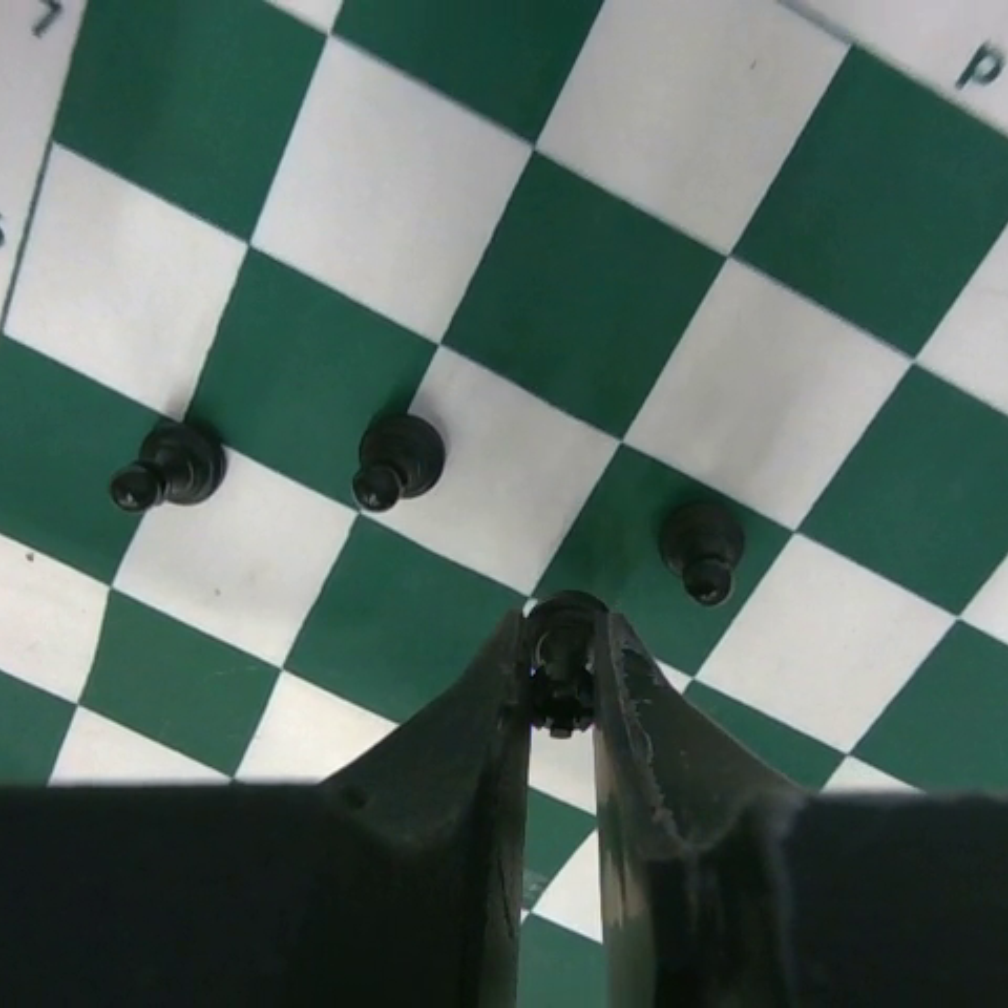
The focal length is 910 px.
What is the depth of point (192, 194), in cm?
15.5
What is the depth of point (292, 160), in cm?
15.2
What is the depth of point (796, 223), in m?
0.15
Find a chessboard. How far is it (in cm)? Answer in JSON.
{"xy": [855, 267], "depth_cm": 15.2}
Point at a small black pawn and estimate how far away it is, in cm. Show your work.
Pixel: (175, 471)
Edges: (140, 451), (199, 500)
Span in the image = √((199 - 140)² + (500 - 451)²) = 77 px
True span ≈ 1.4 cm
Depth = focal length · true span / span in the image = 910 · 1.4 / 77 = 16.5 cm
